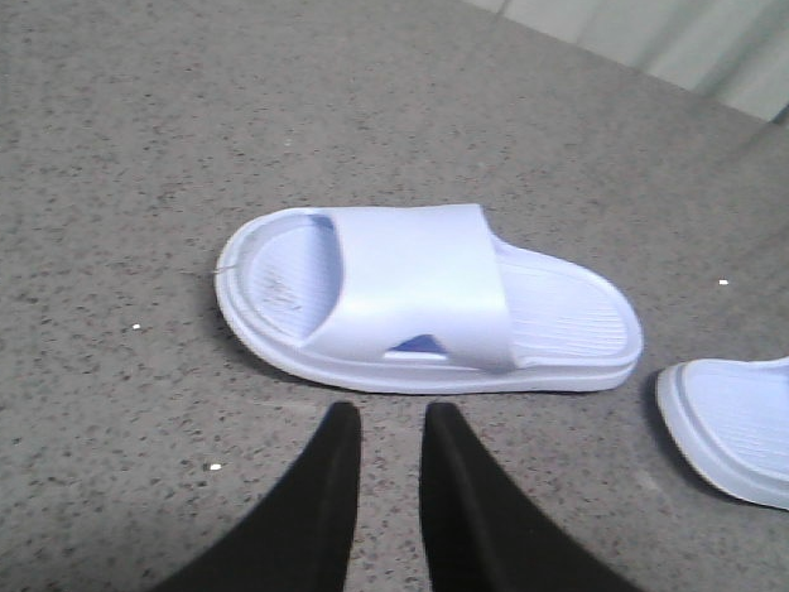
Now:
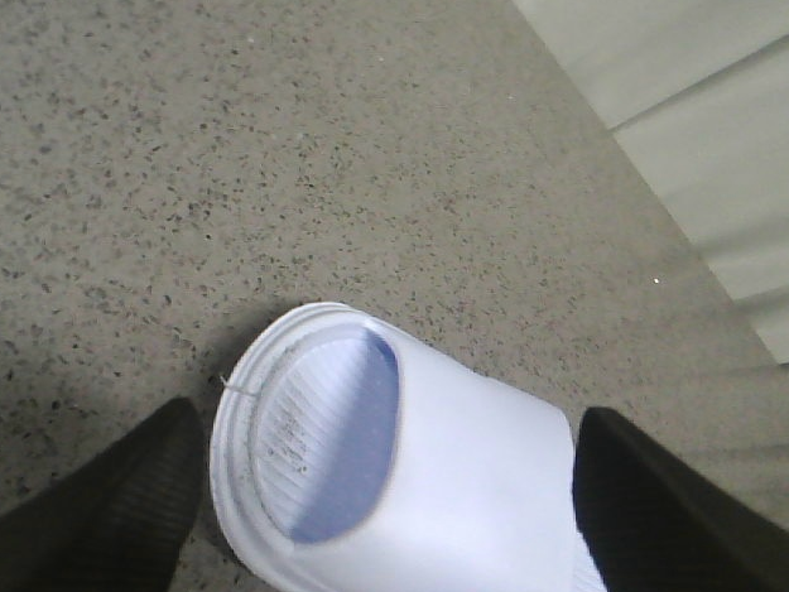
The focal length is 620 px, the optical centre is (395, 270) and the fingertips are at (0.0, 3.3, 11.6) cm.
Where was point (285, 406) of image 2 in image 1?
[265, 275]
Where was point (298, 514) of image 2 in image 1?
[304, 330]
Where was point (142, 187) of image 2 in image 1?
[121, 198]
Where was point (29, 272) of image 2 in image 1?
[74, 268]
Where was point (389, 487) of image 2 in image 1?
[344, 290]
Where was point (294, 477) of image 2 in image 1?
[293, 313]
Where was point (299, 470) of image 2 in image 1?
[295, 308]
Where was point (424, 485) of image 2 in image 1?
[372, 278]
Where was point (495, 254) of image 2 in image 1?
[417, 143]
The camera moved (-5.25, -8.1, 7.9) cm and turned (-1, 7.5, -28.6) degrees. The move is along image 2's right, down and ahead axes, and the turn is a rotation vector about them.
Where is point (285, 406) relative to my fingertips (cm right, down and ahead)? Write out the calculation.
In image 1: (265, 275)
Lens distortion: small
Without the rotation = (265, 275) rotated by (1, -7.5, 28.6) degrees = (198, 179)
Shift in y = 179 - 406 = -227 px
Pixels from centre = 179 - 270 = -91 px
Depth = (focal length * move down - pixels from centre * move ahead) / shift = (620 * (-8.1) - (-91) * 7.9) / (-227) = (-5022 - (-718.9)) / (-227) = -4303.1 / (-227) = 19.0 cm
Right of the camera = (x - centre x) * depth / focal length = (285 - 395) * 19.0 / 620 = -3.4 cm
Down from the camera = (y - centre y) * depth / focal length = (406 - 270) * 19.0 / 620 = 4.2 cm
Offset = (right, down, depth) - fingertips = (-3.4, 4.2, 19.0) - (0.0, 3.3, 11.6) = (-3.4, 0.9, 7.4) cm
Is that point where the fingertips would close? no
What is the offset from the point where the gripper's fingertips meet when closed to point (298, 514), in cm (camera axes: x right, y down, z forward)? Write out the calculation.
In image 1: (304, 330)
Lens distortion: small
Without the rotation = (304, 330) rotated by (1, -7.5, 28.6) degrees = (207, 249)
Shift in y = 249 - 514 = -265 px
Pixels from centre = 249 - 270 = -21 px
Depth = (focal length * move down - pixels from centre * move ahead) / shift = (620 * (-8.1) - (-21) * 7.9) / (-265) = (-5022 - (-165.9)) / (-265) = -4856.1 / (-265) = 18.3 cm
Right of the camera = (x - centre x) * depth / focal length = (298 - 395) * 18.3 / 620 = -2.9 cm
Down from the camera = (y - centre y) * depth / focal length = (514 - 270) * 18.3 / 620 = 7.2 cm
Offset = (right, down, depth) - fingertips = (-2.9, 7.2, 18.3) - (0.0, 3.3, 11.6) = (-2.9, 3.9, 6.7) cm
Is that point where the fingertips would close? no
